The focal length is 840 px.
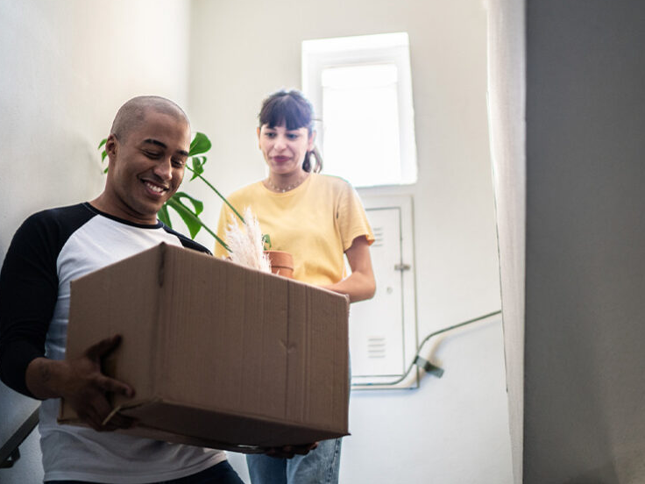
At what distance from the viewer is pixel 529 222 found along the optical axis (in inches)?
66.1

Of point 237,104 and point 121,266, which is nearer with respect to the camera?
point 121,266

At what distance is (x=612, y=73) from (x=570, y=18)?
149mm

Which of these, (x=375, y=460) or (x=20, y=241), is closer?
(x=20, y=241)

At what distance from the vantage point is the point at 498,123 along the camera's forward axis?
1.93 metres

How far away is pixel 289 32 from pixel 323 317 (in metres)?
2.75

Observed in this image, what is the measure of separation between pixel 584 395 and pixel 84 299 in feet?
3.88

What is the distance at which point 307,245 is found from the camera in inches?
89.9

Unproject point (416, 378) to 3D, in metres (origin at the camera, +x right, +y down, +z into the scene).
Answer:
(0.38, 0.55, 3.37)

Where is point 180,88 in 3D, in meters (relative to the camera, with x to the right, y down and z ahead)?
(-0.63, -0.68, 3.70)

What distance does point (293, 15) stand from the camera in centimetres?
389

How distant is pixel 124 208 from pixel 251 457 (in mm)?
806

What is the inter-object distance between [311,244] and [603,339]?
814 mm

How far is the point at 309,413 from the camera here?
1303 mm

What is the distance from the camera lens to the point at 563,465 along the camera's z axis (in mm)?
2024

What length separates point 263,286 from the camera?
1.26 meters

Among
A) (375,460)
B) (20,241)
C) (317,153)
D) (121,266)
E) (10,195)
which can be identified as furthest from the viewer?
(375,460)

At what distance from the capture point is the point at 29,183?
2075 millimetres

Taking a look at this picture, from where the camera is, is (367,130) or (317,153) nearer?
(317,153)

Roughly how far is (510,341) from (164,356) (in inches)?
47.4

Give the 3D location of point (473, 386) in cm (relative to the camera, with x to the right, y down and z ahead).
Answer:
(61, 58, 335)

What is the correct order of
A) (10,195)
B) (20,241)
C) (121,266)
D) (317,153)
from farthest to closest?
(317,153) > (10,195) > (20,241) > (121,266)

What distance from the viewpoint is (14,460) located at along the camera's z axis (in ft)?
5.99
